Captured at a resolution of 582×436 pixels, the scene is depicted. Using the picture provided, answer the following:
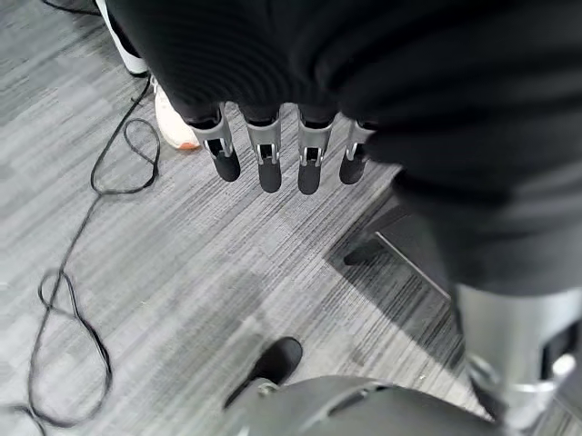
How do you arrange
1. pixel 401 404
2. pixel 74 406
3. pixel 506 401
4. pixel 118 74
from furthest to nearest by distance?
pixel 118 74, pixel 74 406, pixel 401 404, pixel 506 401

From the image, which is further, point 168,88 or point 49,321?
point 49,321

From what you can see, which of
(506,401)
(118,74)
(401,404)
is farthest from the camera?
(118,74)

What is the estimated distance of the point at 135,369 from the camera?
0.510 metres

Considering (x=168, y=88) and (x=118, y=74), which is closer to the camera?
(x=168, y=88)

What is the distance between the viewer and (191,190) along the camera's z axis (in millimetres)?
610

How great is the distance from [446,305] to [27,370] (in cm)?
82.9

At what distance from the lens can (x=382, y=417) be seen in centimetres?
11.5

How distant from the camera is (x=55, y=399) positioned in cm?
47.9

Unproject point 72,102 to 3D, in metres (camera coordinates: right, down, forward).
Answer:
(-0.477, -0.282, 0.600)

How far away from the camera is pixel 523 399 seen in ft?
0.246

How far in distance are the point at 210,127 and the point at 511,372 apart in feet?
0.483

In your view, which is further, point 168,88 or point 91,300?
point 91,300

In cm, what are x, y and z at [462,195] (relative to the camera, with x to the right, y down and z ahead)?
(3.2, -0.8, 5.5)

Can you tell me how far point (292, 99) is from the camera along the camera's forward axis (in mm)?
89

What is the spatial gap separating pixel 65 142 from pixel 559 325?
770mm

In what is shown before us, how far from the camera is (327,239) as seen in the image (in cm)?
64.5

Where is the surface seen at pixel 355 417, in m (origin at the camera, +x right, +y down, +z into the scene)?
(0.024, 0.077, 0.121)

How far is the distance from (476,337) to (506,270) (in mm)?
26

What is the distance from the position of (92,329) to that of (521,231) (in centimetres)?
63.9

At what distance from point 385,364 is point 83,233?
657 mm

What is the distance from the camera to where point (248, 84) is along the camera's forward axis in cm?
8.2

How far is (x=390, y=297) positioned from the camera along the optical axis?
0.639m
